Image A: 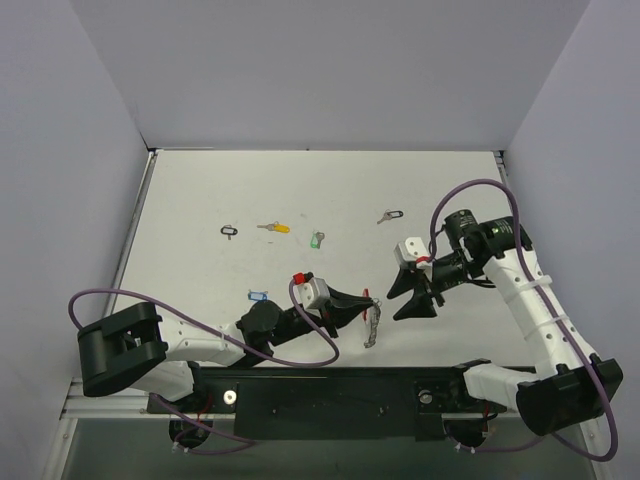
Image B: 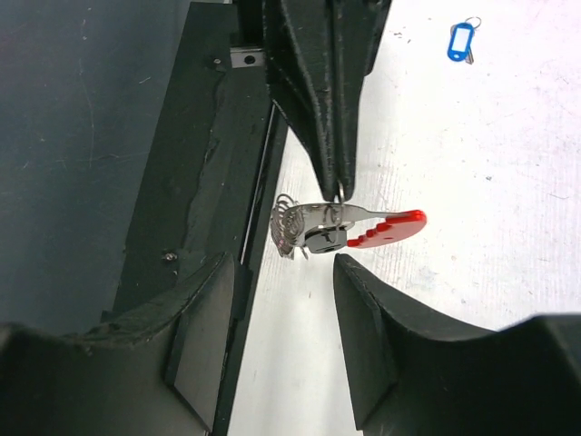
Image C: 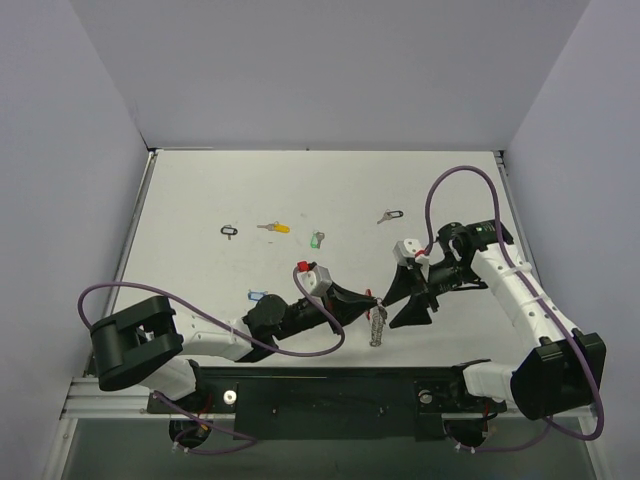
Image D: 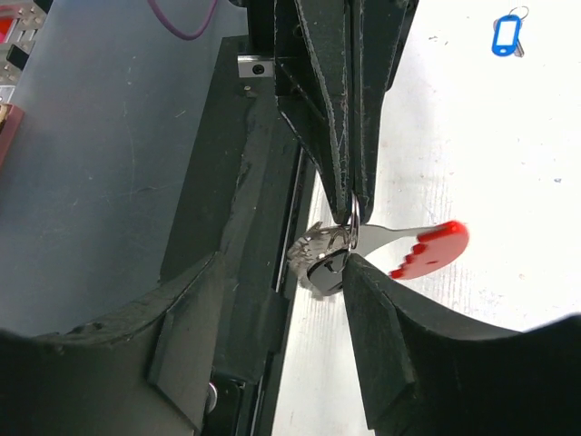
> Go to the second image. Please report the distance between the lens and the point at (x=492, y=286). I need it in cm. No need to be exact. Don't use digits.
thirty-five centimetres
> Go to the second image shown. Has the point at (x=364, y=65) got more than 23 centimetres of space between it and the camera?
no
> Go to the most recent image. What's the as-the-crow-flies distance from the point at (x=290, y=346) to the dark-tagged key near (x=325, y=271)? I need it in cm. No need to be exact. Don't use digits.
twenty-one centimetres
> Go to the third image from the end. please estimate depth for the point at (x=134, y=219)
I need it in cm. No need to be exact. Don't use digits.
forty-one centimetres
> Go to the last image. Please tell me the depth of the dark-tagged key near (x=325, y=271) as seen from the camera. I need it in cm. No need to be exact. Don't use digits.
fifteen centimetres
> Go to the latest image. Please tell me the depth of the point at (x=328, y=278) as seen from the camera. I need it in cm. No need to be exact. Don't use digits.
sixteen centimetres
